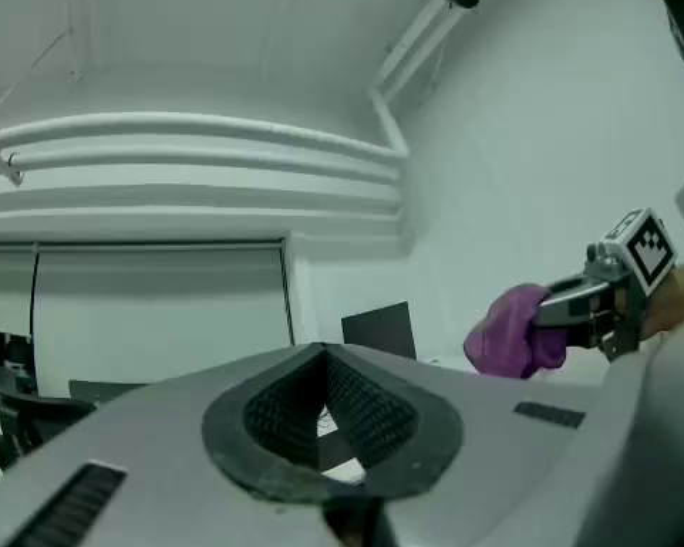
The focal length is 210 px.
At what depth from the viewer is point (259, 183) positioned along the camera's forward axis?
3.828 ft

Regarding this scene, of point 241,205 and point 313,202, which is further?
point 313,202

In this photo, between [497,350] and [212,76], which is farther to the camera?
[212,76]

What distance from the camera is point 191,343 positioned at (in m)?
1.085

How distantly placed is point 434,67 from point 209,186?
2075mm

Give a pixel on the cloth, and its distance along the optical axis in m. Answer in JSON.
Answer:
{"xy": [514, 330], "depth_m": 0.205}

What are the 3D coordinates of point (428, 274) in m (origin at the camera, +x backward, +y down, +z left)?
(-1.729, 0.023, -0.715)

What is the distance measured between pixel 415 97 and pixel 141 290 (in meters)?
2.683

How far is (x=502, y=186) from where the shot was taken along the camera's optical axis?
1187 millimetres

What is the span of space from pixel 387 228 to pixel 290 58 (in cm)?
179.0

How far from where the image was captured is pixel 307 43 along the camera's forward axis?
1.193m

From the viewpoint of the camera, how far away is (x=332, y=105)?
1.703 meters

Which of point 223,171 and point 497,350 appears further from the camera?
point 223,171

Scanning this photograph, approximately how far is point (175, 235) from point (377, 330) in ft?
4.319

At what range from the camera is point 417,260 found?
180.0cm

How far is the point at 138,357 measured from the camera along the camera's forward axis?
908 mm

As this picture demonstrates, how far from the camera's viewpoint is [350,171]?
3.936 feet

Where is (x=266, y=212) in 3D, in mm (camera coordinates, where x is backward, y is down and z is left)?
(-1279, -387, 484)
